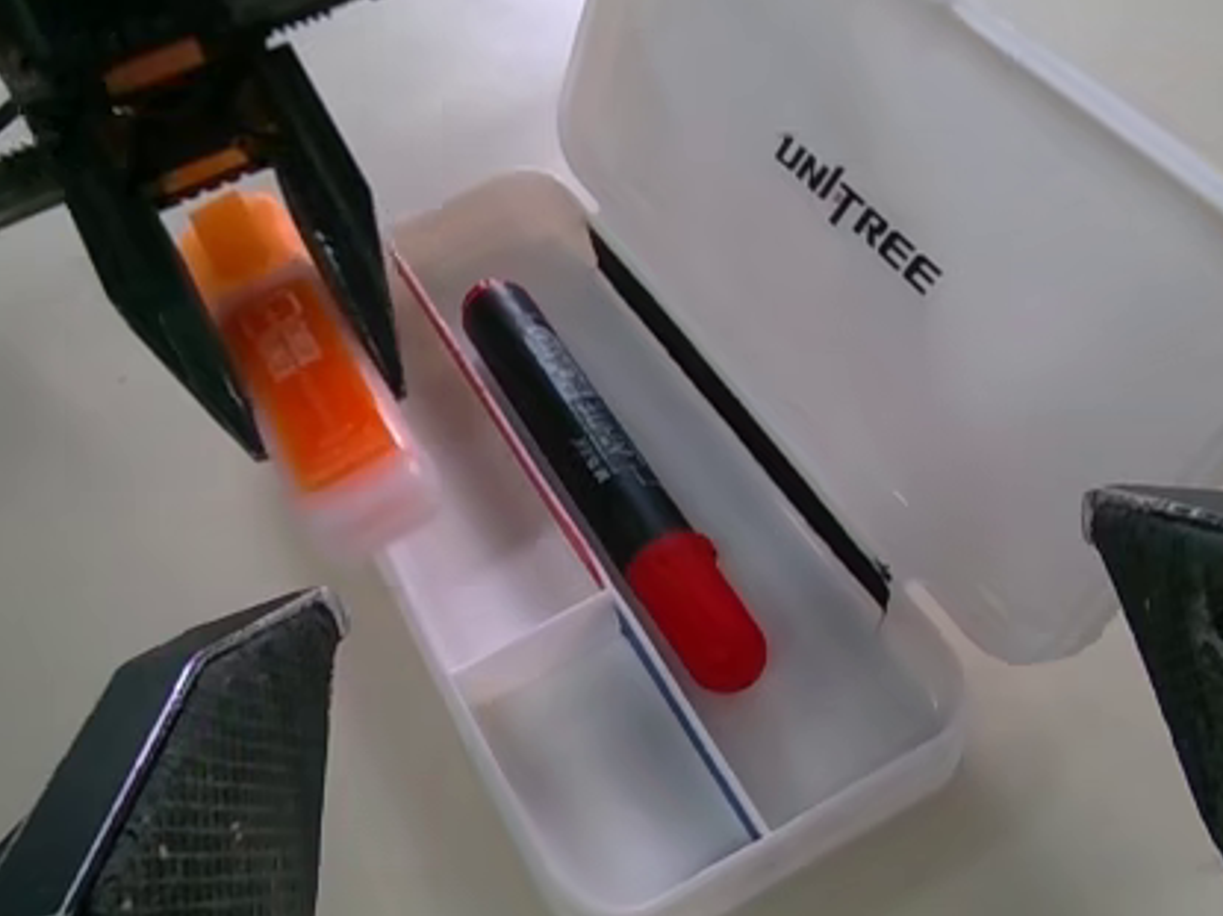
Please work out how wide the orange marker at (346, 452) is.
0.023 m

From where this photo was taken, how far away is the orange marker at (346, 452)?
Looks like 0.213 m.

